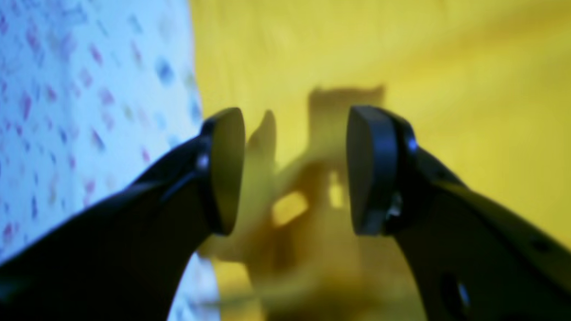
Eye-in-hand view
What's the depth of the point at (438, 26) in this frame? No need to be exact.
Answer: 131 millimetres.
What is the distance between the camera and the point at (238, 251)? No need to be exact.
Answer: 175 millimetres.
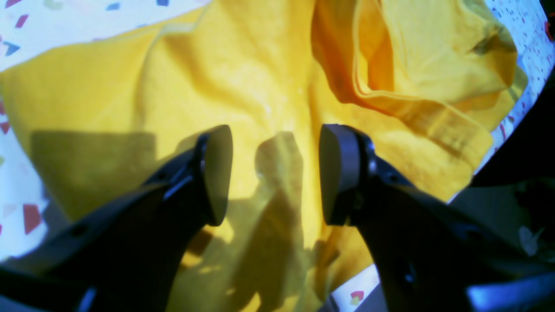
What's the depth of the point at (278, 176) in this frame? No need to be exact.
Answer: 132 millimetres.
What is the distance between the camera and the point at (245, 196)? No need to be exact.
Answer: 127 millimetres.
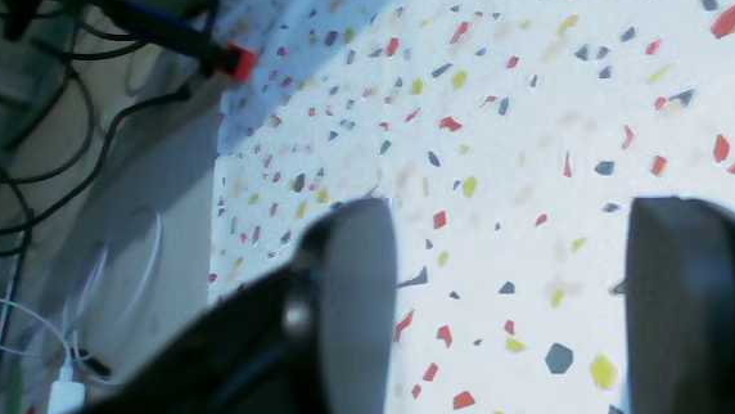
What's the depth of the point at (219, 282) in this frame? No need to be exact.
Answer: 570 millimetres.
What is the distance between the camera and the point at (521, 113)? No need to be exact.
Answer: 354 millimetres.
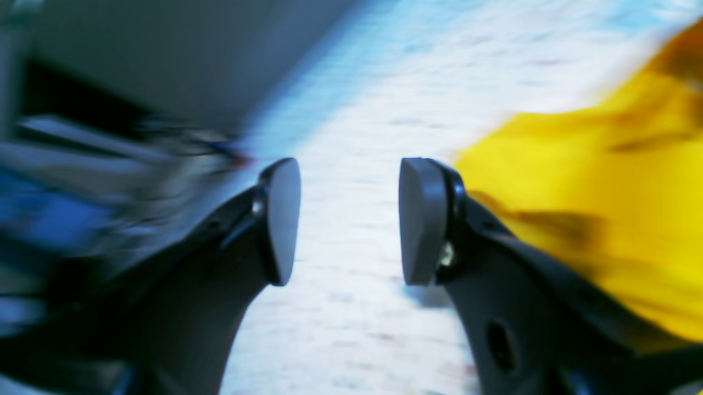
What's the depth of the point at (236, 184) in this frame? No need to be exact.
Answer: 688 millimetres.
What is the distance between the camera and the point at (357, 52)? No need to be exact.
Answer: 509 millimetres.
